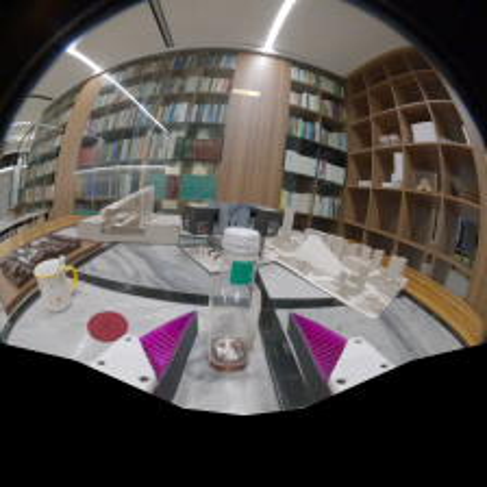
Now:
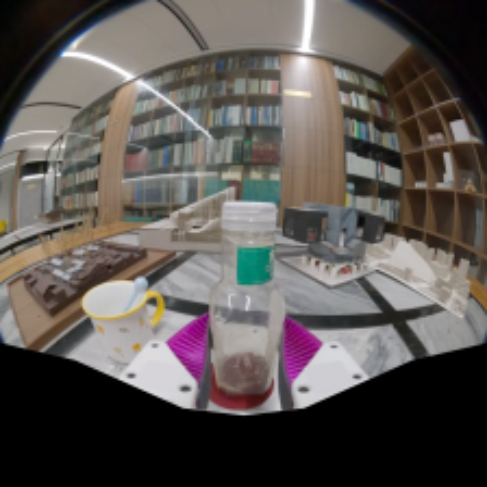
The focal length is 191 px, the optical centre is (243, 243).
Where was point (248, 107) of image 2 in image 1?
[195, 105]
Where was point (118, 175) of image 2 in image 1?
[72, 168]
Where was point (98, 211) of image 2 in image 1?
[53, 205]
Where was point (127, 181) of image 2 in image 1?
[79, 175]
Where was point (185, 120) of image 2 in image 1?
[137, 115]
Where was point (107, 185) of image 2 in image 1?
[62, 178]
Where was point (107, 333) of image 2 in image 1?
[44, 288]
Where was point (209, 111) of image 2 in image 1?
[159, 108]
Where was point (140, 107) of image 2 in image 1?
[99, 101]
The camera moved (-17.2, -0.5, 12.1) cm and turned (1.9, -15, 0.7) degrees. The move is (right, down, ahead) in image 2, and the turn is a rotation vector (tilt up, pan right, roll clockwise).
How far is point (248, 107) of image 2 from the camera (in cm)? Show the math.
In image 1: (195, 105)
Lens distortion: too large to triangulate
Depth ≈ 187.0 cm
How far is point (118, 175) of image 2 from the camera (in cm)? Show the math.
In image 1: (72, 168)
Lens distortion: too large to triangulate
Depth ≈ 232.3 cm
